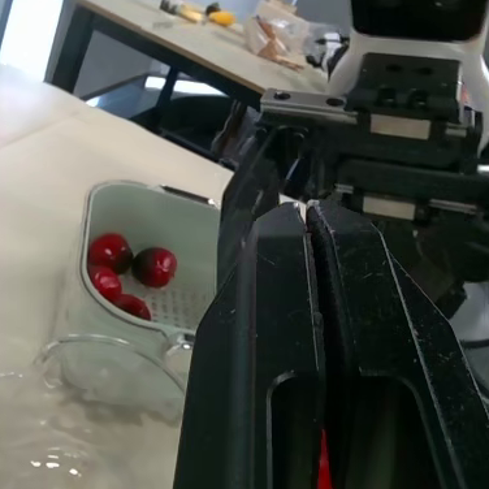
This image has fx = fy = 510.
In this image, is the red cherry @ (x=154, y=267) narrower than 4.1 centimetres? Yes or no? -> Yes.
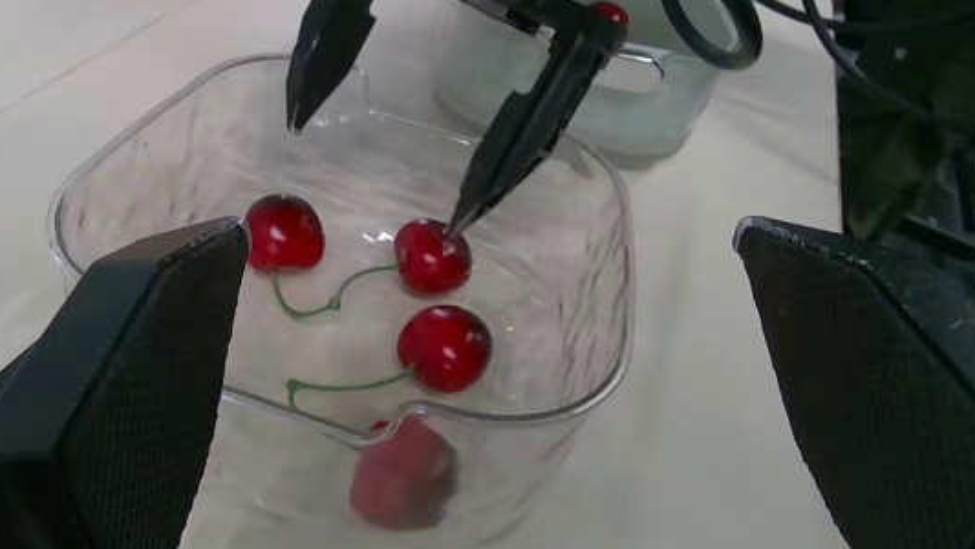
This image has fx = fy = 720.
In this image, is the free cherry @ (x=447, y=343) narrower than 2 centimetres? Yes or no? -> No.
